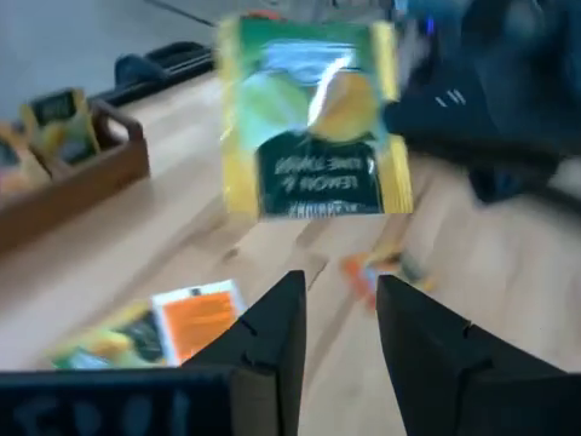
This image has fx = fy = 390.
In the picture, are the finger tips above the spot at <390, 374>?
Yes.
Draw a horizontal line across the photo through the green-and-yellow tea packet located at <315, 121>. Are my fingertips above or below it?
Below.
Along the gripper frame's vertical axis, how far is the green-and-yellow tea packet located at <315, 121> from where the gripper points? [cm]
Up 4.1 cm.
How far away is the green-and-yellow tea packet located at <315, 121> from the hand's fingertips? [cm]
6.3 cm.
